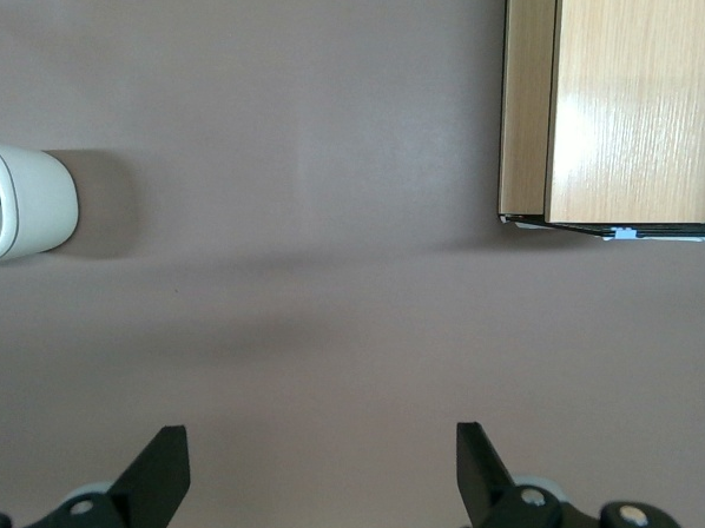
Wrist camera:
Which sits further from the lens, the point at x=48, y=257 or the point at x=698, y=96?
point at x=48, y=257
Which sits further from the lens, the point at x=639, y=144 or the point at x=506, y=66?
point at x=506, y=66
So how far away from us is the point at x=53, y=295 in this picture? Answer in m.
0.597
